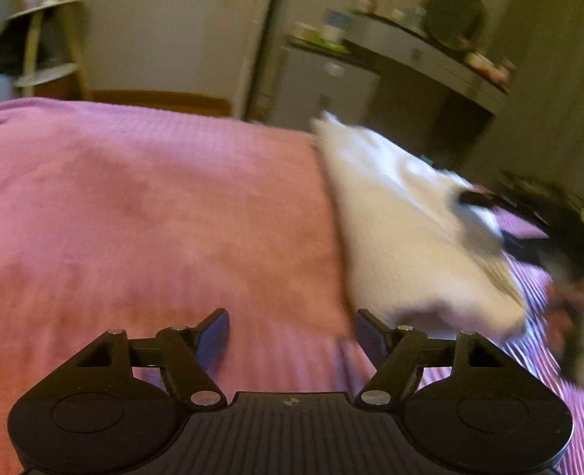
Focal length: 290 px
Prompt: Would you say the point at (291, 358) lies more than 9 cm from where the camera is? Return a boolean.
Response: True

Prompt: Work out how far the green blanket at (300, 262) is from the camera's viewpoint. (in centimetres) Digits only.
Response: No green blanket in this image.

Prompt: When you look at this photo, can you tell me which of the two, the pink bedspread at (154, 221) or the point at (151, 305), is positioned farther away from the camera that took it?
Response: pink bedspread at (154, 221)

